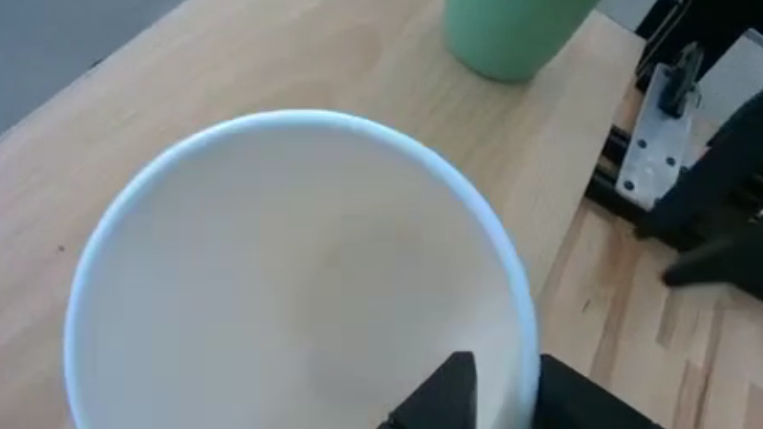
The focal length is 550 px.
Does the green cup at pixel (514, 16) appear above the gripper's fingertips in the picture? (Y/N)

Y

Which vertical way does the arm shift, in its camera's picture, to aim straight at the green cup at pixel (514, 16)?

up

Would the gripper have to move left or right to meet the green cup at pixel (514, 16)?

right

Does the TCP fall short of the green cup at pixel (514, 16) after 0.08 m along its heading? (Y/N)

Y

